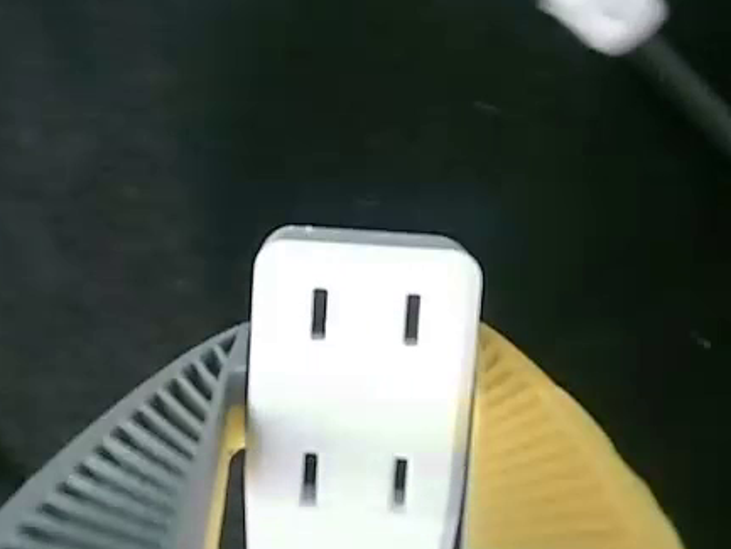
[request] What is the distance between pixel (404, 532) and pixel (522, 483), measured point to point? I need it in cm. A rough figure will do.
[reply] Just about 3 cm.
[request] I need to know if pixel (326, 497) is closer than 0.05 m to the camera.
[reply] No
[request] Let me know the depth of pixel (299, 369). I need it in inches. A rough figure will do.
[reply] Pixel (299, 369) sits about 4 in away.
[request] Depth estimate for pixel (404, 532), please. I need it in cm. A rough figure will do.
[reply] It's about 11 cm away.
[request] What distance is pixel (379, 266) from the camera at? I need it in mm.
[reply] That's 101 mm.
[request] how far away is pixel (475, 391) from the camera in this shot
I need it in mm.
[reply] I'd say 109 mm.
